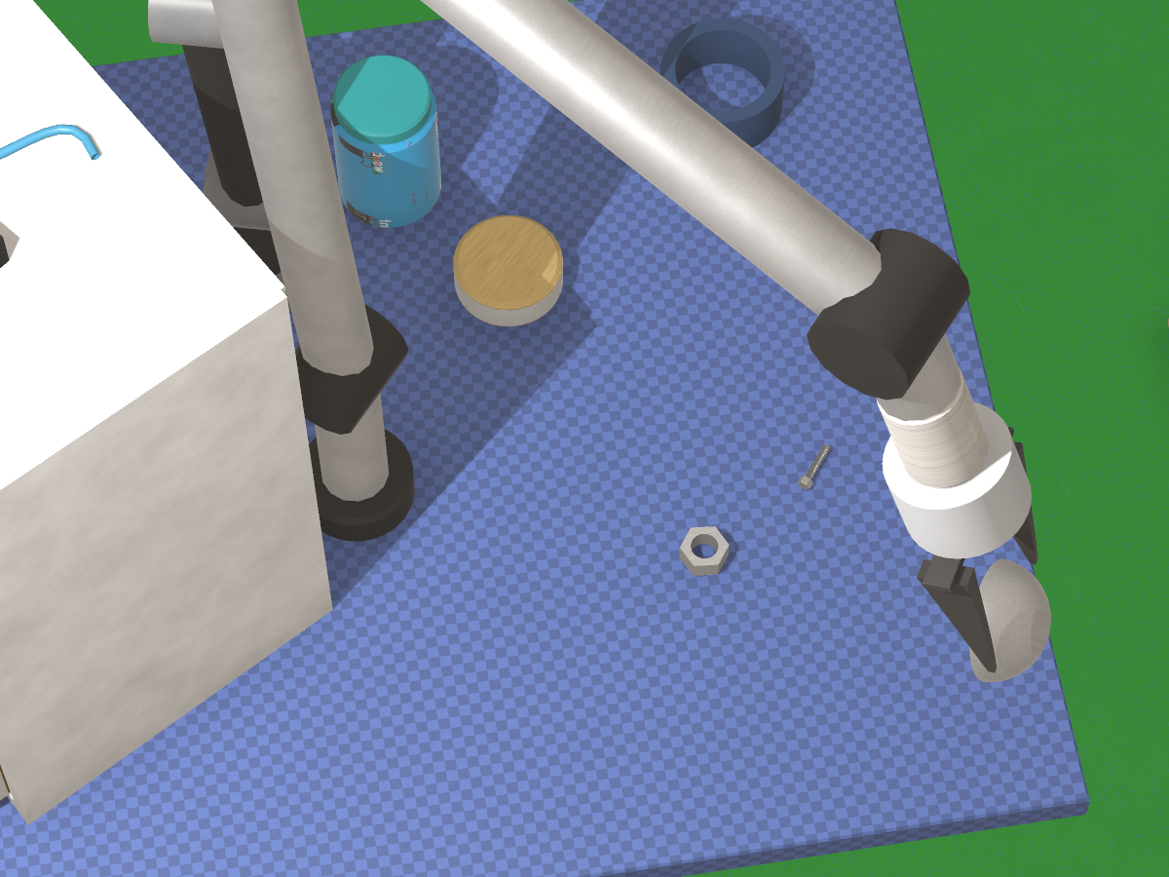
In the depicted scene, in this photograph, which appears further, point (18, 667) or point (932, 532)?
point (18, 667)

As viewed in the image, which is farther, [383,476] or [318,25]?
[318,25]

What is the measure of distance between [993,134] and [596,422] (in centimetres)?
109.9

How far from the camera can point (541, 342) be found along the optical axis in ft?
9.415

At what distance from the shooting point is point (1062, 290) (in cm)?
372.3

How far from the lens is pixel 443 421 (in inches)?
111.71

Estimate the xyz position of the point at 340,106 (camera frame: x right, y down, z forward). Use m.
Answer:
(-0.186, -0.252, 2.811)

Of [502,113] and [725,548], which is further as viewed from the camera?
[502,113]

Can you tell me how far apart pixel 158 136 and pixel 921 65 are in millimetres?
1138

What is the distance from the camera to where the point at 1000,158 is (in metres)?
3.797

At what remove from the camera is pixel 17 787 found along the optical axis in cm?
262.3

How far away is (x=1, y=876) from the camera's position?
8.742ft

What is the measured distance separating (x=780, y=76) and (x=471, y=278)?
301 mm

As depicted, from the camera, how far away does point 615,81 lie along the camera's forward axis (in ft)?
6.788

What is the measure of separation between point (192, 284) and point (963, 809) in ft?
2.371

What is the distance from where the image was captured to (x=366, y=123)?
280.4cm

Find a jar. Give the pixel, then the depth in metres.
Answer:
(386, 141), 2.806 metres

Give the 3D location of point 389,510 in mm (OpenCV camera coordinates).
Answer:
(-146, 54, 2765)
